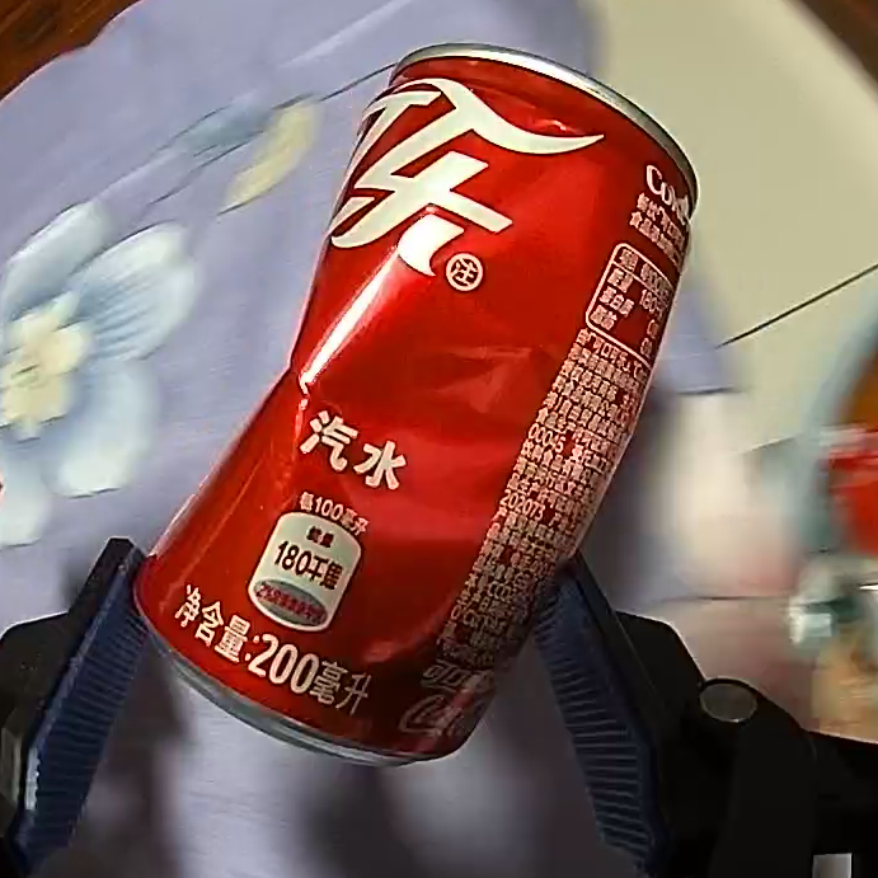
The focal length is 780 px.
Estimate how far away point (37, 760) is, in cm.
6.5
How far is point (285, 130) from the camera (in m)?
0.303
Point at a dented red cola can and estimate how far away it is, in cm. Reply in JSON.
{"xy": [348, 585], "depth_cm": 8.8}
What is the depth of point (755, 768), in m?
0.061
